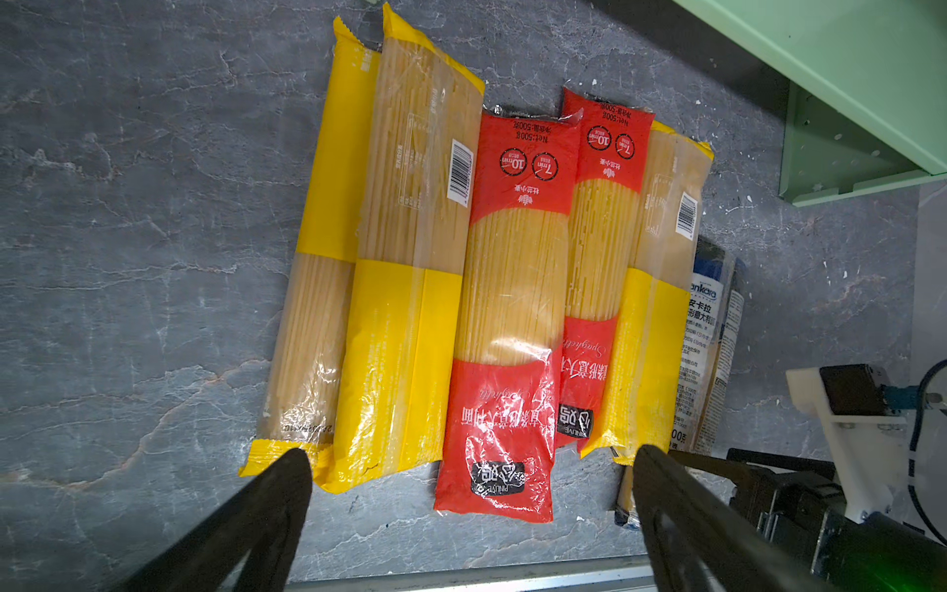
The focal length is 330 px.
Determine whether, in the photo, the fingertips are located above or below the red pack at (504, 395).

Below.

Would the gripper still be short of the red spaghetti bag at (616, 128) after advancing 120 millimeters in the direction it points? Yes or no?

Yes.

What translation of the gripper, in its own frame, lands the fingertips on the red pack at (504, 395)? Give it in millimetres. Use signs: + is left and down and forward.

(-23, 84, 114)

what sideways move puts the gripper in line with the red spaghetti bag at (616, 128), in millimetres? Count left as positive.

-123

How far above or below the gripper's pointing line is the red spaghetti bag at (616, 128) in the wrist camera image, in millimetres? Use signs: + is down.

-72

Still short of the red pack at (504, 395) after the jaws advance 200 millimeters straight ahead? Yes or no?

No.

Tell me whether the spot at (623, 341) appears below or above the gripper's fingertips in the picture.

Above.

